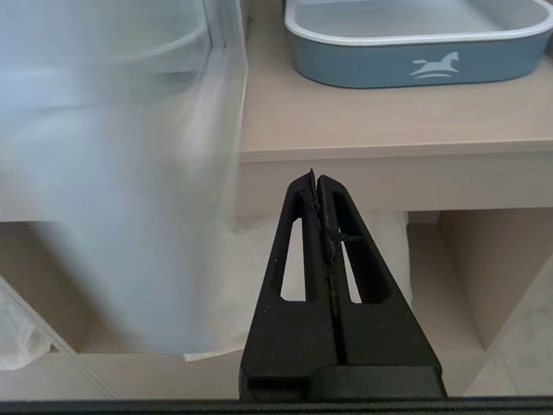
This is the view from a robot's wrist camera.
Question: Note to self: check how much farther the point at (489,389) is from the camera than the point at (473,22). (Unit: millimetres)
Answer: 395

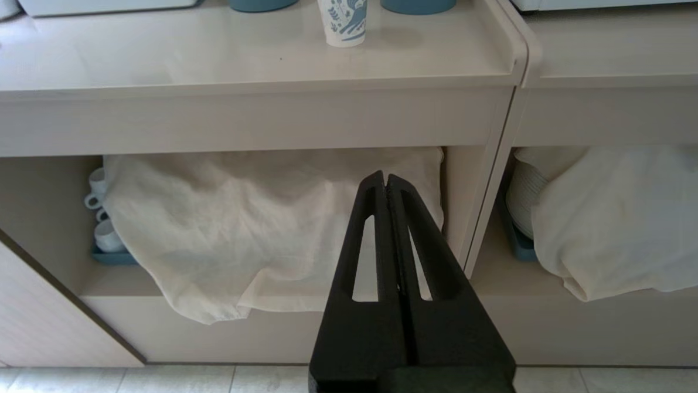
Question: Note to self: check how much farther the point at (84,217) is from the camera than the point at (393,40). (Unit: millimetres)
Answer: 346

